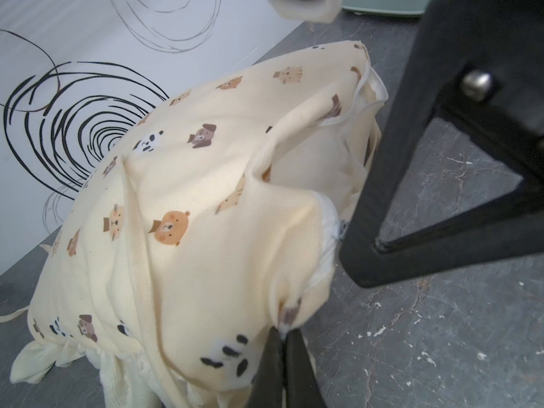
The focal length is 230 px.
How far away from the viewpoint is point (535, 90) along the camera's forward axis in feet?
0.149

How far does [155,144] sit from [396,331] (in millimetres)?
275

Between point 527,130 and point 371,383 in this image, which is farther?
point 371,383

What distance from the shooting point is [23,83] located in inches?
15.86

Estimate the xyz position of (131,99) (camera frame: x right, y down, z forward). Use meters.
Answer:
(-0.287, -0.202, 0.485)

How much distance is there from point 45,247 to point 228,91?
20.71 inches

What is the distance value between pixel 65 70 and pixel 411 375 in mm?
640

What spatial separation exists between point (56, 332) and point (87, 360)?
70mm

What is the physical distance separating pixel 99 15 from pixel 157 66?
10.2 centimetres

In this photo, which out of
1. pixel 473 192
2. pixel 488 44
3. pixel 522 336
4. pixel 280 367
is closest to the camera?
pixel 488 44

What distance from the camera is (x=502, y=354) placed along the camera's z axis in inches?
6.92

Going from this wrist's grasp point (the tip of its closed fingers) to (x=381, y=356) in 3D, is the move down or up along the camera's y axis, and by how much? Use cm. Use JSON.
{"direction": "down", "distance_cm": 8.1}

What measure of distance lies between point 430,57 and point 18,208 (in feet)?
2.347

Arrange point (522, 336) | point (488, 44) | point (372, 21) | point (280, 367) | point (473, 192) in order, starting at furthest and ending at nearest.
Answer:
point (372, 21) → point (473, 192) → point (522, 336) → point (280, 367) → point (488, 44)

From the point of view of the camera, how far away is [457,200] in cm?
23.9

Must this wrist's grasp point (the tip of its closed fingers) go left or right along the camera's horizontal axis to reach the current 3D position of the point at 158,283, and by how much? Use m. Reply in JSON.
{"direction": "left", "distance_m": 0.076}

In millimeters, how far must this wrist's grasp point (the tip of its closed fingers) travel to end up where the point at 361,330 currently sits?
164

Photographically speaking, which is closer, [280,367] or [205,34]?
[280,367]

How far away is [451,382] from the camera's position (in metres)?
0.180

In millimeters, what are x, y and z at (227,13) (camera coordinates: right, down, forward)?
(-89, -365, 471)

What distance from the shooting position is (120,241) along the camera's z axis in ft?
0.546

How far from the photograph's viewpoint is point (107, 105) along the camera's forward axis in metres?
0.472

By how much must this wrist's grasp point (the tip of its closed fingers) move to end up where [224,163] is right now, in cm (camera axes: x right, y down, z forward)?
(-3.7, -7.6, 6.1)

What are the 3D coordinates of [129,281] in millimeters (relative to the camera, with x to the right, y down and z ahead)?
(-90, 46, 150)

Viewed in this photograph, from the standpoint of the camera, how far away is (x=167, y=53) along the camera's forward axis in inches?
18.48

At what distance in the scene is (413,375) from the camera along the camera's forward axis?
191 millimetres

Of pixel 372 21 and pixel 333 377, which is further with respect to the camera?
pixel 372 21
